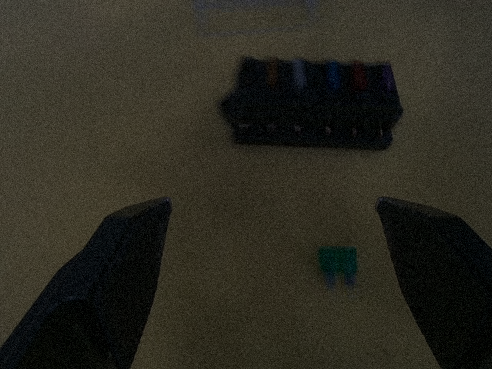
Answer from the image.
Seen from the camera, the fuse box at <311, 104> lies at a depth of 6.3 inches.
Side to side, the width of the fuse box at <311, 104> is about 1.9 inches.
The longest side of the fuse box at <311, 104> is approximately 4.0 inches.
